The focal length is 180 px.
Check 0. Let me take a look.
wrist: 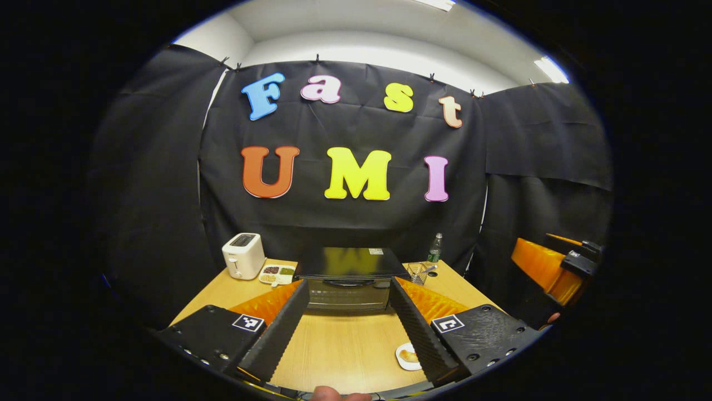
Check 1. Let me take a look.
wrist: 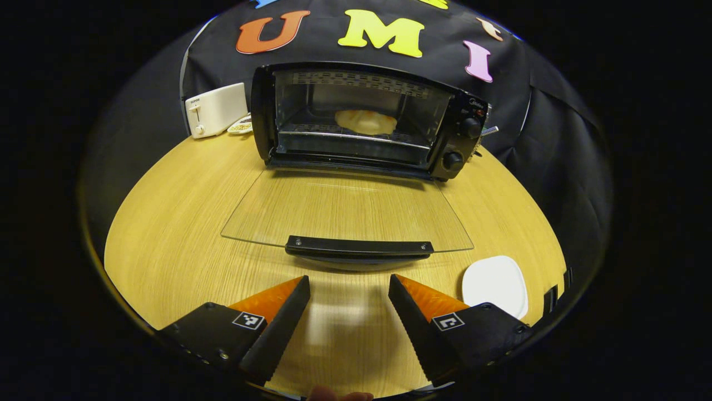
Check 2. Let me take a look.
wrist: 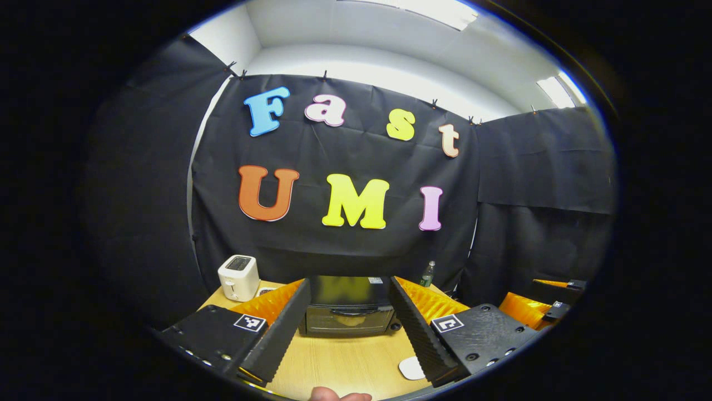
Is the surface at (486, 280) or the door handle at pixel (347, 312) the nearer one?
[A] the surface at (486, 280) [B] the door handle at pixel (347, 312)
[B] the door handle at pixel (347, 312)
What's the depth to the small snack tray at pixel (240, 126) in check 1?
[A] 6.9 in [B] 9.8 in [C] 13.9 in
[C] 13.9 in
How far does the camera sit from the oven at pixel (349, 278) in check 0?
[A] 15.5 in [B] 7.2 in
[A] 15.5 in
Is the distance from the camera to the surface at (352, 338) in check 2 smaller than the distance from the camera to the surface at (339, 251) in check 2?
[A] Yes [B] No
[A] Yes
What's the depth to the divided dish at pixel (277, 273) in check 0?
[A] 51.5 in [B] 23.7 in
[B] 23.7 in
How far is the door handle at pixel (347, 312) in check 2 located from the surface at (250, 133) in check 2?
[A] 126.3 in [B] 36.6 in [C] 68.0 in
[B] 36.6 in
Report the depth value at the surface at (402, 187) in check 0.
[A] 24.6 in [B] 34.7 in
[B] 34.7 in
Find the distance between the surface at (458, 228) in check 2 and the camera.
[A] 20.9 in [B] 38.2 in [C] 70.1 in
[B] 38.2 in
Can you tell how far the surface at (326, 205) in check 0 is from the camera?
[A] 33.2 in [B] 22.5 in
[A] 33.2 in
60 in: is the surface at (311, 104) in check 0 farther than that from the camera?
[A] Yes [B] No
[B] No
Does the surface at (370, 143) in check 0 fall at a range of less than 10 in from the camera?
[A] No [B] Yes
[A] No
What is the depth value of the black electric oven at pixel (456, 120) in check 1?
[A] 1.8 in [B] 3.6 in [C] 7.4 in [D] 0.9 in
[C] 7.4 in
